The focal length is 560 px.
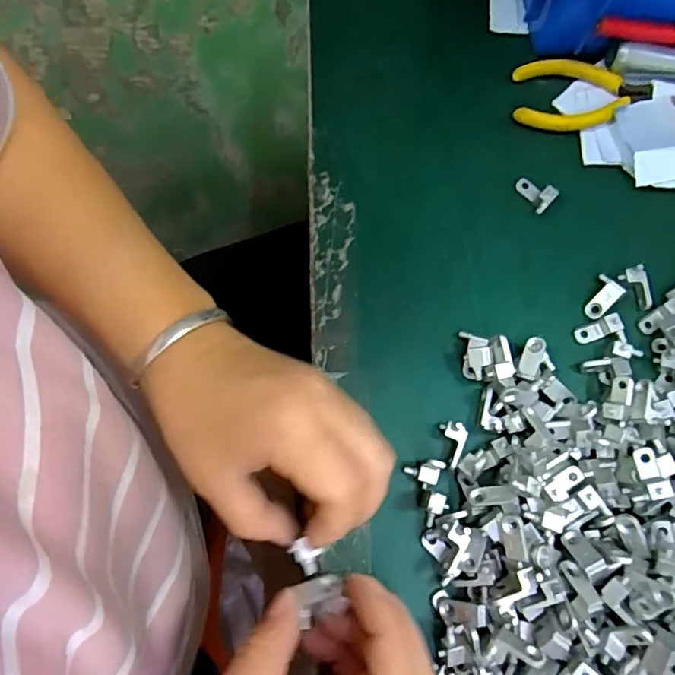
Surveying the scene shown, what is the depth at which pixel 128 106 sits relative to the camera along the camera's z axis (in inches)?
47.01

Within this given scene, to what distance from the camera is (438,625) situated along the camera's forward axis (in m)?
0.270

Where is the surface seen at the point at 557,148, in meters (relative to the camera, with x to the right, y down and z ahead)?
(0.133, -0.114, 0.336)

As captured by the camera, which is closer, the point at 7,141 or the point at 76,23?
the point at 7,141

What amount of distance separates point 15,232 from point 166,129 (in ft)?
3.388

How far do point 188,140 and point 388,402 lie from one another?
39.41 inches

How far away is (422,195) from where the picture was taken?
32.8 cm

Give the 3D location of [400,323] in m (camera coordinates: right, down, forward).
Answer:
(0.035, -0.008, 0.311)

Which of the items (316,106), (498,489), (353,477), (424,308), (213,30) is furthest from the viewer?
(213,30)

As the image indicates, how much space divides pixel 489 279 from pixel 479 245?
0.80 inches

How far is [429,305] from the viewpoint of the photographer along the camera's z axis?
1.021ft

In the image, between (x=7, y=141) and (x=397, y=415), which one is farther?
(x=397, y=415)

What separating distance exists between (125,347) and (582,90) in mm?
307

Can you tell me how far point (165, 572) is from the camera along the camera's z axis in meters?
0.283

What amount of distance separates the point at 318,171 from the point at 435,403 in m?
0.152

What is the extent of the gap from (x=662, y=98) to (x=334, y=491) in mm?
303

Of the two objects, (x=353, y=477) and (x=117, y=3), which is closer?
(x=353, y=477)

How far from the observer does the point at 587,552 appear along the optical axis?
0.254 m

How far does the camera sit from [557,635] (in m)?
0.241

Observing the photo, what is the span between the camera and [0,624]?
176mm

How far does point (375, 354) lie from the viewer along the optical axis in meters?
0.306

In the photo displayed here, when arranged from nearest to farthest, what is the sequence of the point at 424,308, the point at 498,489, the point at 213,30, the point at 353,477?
the point at 353,477 → the point at 498,489 → the point at 424,308 → the point at 213,30

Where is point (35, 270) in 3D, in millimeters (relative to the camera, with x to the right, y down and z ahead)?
(-129, -29, 238)
